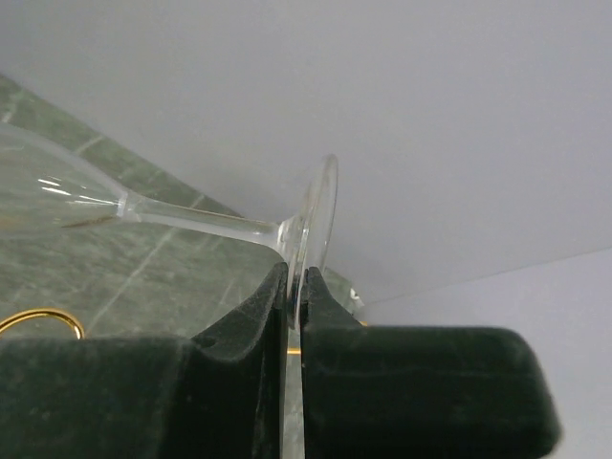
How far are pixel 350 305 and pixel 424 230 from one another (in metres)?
0.236

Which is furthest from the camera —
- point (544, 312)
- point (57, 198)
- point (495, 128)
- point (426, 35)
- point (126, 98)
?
point (544, 312)

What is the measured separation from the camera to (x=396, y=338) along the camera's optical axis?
34 millimetres

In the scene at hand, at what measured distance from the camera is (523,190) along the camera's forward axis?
1.412 feet

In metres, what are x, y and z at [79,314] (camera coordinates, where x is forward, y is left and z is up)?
(0.402, 0.252, -0.094)

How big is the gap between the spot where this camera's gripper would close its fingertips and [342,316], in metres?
0.058

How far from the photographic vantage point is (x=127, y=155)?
495 mm

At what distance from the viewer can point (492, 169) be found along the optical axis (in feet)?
1.369

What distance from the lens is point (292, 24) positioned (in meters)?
0.327

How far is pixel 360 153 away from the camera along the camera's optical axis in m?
0.439

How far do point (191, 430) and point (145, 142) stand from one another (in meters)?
0.511

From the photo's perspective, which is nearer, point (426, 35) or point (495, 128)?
point (426, 35)

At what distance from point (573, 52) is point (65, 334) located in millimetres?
540

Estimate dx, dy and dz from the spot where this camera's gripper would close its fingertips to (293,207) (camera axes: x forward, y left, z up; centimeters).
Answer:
(40.2, 2.6, 4.4)

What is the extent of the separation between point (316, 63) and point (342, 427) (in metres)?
0.367

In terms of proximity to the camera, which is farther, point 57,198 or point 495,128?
point 495,128

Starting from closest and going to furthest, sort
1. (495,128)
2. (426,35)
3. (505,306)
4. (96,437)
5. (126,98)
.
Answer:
(96,437), (426,35), (495,128), (126,98), (505,306)

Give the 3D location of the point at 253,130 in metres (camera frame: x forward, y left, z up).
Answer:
(0.439, 0.069, 0.112)

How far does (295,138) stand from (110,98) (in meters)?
0.219

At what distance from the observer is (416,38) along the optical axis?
0.317 m

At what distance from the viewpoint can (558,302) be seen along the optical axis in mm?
479

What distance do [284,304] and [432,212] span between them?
16.80 inches

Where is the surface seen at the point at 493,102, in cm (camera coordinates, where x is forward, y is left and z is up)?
(35.2, -17.0, 11.7)

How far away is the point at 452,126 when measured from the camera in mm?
383

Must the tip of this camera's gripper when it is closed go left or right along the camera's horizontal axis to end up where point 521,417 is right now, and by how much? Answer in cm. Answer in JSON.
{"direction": "right", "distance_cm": 2.0}

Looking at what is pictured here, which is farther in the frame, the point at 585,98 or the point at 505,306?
the point at 505,306

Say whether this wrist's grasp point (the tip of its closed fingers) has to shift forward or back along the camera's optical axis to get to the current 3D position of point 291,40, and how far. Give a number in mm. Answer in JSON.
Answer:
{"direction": "forward", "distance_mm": 190}
